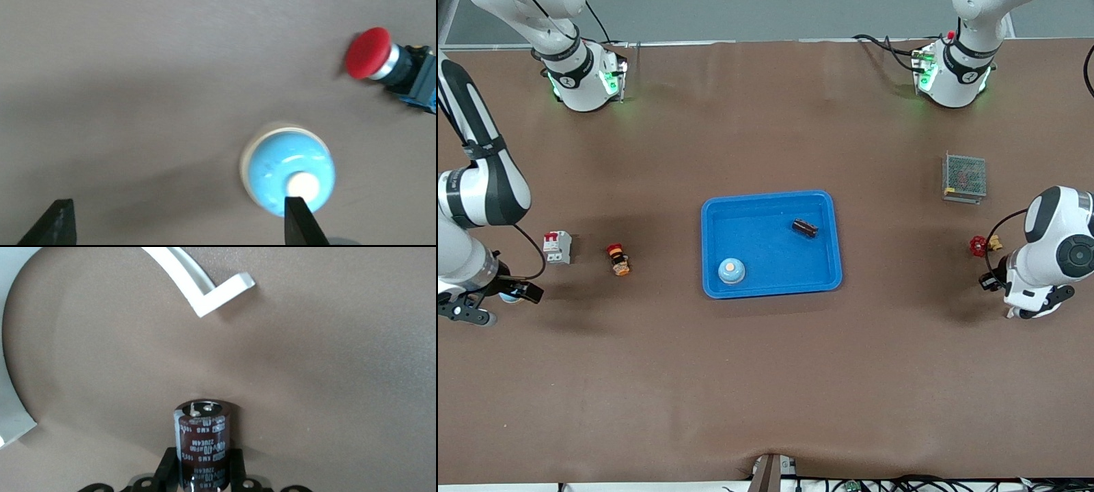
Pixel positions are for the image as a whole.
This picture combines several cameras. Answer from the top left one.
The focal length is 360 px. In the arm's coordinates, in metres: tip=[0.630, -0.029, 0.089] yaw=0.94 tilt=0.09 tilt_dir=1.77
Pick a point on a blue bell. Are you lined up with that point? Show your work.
Blue bell: at (286, 168)
Spot straight below the gripper: (179, 150)
Offset right in the picture ≈ 0.068 m
Offset up in the picture ≈ -0.005 m
Picture right, in the arm's axes = (cos(yaw), sin(yaw)) = (cos(0.94), sin(0.94)) = (0.590, 0.808)
Picture up, in the arm's axes = (-sin(yaw), cos(yaw)) = (-0.808, 0.590)
Move = offset right * picture right + offset up * picture up = 0.068 * (0.590, 0.808) + (-0.005) * (-0.808, 0.590) = (0.044, 0.052) m
Target = tip + move = (0.630, -0.029) + (0.044, 0.052) = (0.674, 0.023) m
Length of the move = sqrt(0.044^2 + 0.052^2) = 0.068 m
Lined up (within 0.02 m)? 0.068 >= 0.02, so no
